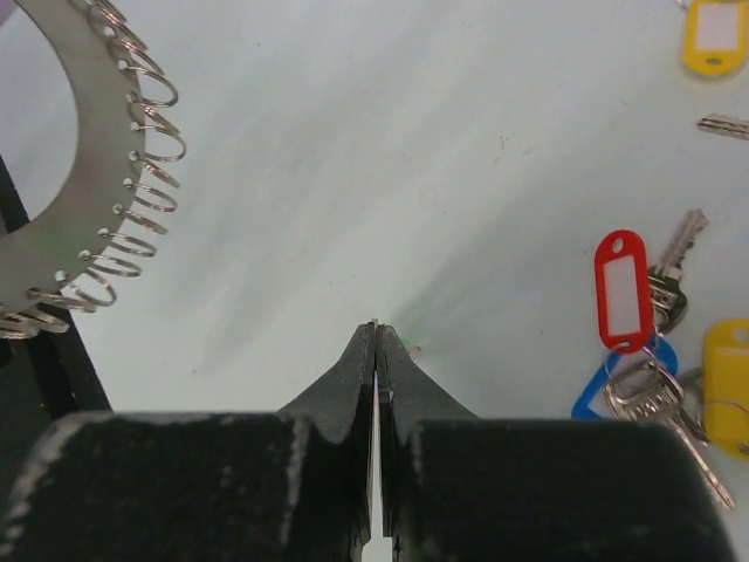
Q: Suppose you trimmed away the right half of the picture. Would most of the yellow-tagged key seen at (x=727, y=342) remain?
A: no
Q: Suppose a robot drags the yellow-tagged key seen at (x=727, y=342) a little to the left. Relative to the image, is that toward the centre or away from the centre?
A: toward the centre
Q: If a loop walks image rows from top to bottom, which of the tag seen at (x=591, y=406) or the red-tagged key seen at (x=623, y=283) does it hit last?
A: the tag
